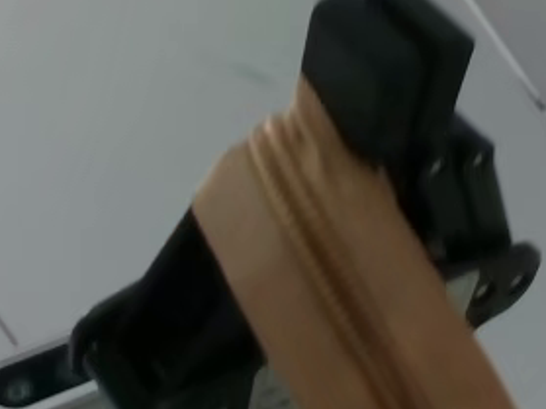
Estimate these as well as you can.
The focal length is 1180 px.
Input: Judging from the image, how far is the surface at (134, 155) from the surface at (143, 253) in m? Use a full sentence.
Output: The distance from the surface at (134, 155) to the surface at (143, 253) is 0.067 m.
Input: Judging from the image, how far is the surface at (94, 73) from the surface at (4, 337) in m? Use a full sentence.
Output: The distance from the surface at (94, 73) to the surface at (4, 337) is 0.187 m.
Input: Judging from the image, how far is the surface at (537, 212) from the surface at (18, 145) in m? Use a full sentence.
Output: The distance from the surface at (537, 212) to the surface at (18, 145) is 0.367 m.
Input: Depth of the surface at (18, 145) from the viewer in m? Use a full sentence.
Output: From where the picture was taken, the surface at (18, 145) is about 0.799 m away.
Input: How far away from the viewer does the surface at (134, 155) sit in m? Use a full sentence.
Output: The surface at (134, 155) is at a depth of 0.809 m.
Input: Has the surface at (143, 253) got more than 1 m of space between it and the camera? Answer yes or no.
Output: no
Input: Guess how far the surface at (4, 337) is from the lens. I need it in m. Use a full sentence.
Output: The surface at (4, 337) has a depth from the camera of 0.785 m.
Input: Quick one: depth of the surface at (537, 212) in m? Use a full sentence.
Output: The distance from the camera to the surface at (537, 212) comes out to 0.850 m.
